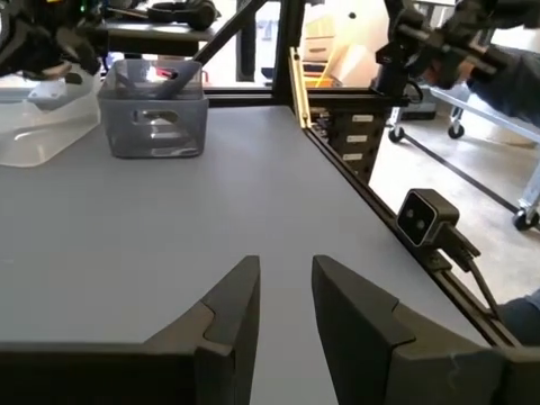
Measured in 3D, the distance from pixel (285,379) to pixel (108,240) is 21 cm.
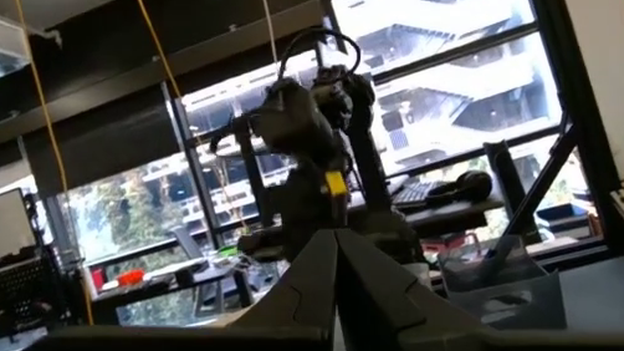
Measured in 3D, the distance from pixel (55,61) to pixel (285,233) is 379 cm.
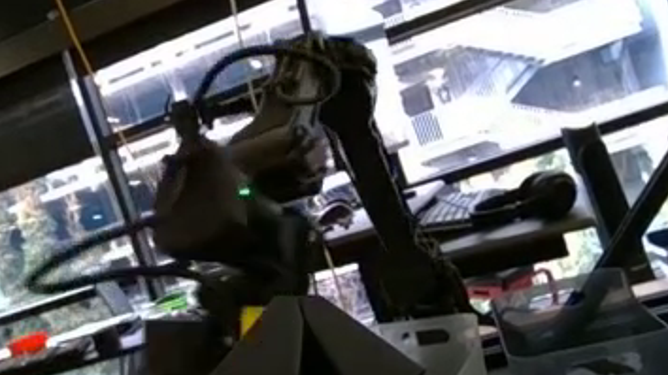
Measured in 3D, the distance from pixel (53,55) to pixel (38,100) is 27 cm.
